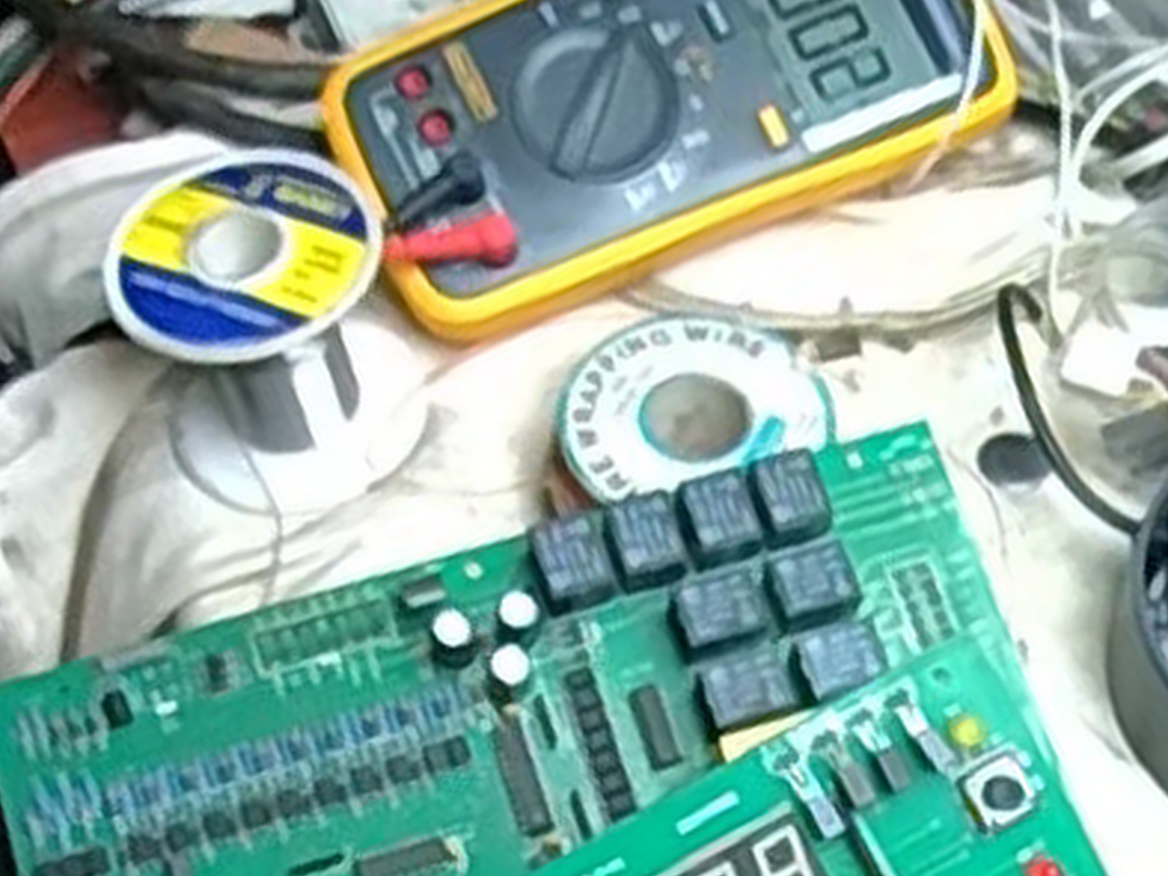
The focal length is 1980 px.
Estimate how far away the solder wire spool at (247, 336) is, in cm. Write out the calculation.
Endpoints: (193, 165), (353, 501)
Real span: about 9.4 cm
Span in pixels = sqrt((353 - 193)^2 + (501 - 165)^2) = 372 px
Depth = focal length * real span / span in pixels = 1980 * 9.4 / 372 = 50.0 cm
